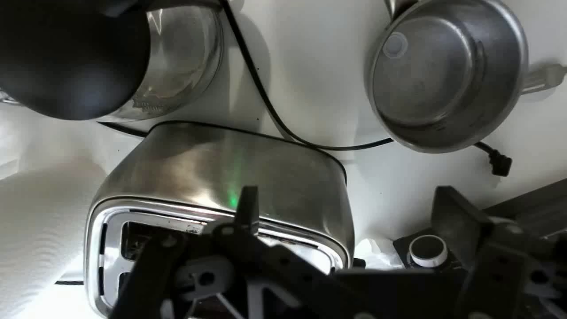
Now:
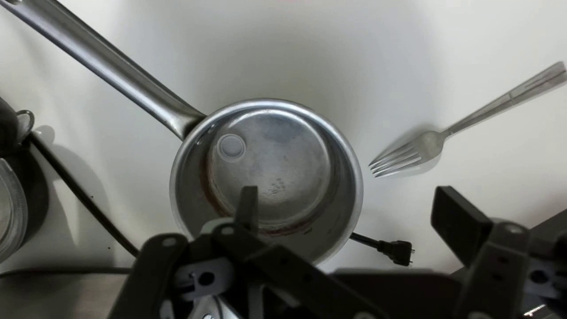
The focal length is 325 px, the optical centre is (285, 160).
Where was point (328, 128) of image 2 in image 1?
[516, 25]
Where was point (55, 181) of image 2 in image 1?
[231, 48]
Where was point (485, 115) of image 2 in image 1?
out of view
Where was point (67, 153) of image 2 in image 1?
[248, 23]
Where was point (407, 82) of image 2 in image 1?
[555, 13]
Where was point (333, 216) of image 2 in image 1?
[473, 114]
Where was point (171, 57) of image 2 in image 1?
out of view
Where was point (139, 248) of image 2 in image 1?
[284, 123]
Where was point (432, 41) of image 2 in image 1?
out of view
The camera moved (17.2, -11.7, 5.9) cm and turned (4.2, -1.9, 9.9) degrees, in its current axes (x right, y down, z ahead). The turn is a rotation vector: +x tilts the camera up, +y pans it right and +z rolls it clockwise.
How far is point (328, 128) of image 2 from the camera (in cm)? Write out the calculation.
Same point in image 1: (516, 25)
Lens distortion: small
With the camera's turn undone = (516, 25) rotated by (-4.2, 1.9, -9.9) degrees = (500, 12)
Disparity in x = 500 - 328 = 172 px
Pixels from centre = 500 - 285 = 215 px
Depth = (focal length * move right - pixels from centre * move ahead) / disparity = (325 * 17.2 - 215 * 5.9) / 172 = (5590 - 1268.5) / 172 = 4321.5 / 172 = 25.1 cm
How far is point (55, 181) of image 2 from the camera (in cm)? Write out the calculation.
Same point in image 1: (231, 48)
Lens distortion: small
With the camera's turn undone = (231, 48) rotated by (-4.2, 1.9, -9.9) degrees = (227, 84)
Disparity in x = 227 - 55 = 172 px
Pixels from centre = 227 - 285 = -58 px
Depth = (focal length * move right - pixels from centre * move ahead) / disparity = (325 * 17.2 - (-58) * 5.9) / 172 = (5590 - (-342.2)) / 172 = 5932.2 / 172 = 34.5 cm
